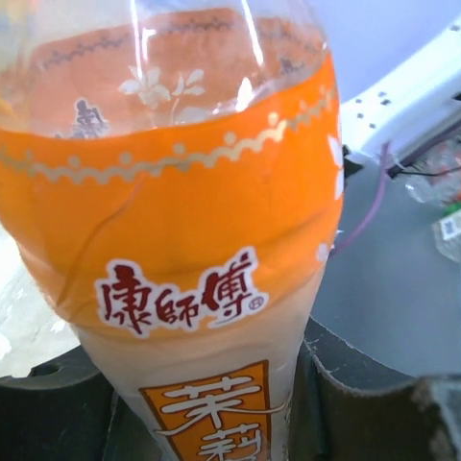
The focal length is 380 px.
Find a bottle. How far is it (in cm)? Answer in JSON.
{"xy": [149, 129], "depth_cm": 4.4}
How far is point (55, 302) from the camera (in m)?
0.06
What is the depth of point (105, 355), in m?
0.06
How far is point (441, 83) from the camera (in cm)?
36.3
